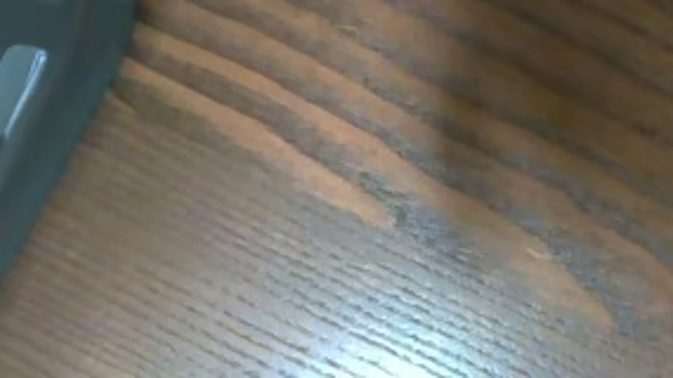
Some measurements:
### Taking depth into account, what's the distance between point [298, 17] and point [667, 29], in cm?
Just about 9.1 cm.

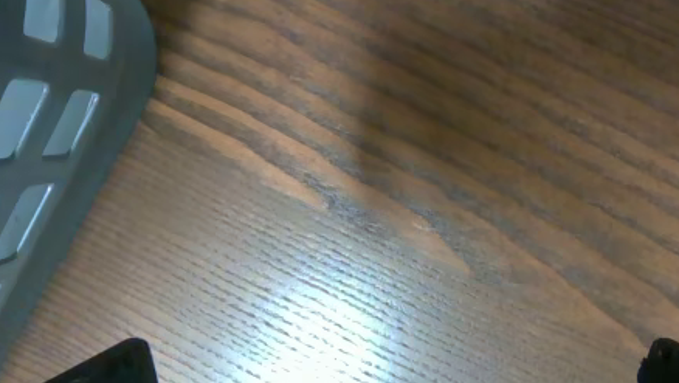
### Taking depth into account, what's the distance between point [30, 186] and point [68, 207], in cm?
Just about 3.7 cm.

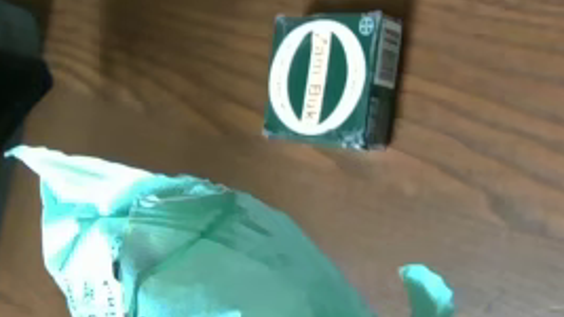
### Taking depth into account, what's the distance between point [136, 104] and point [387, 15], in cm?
Just about 19.5 cm.

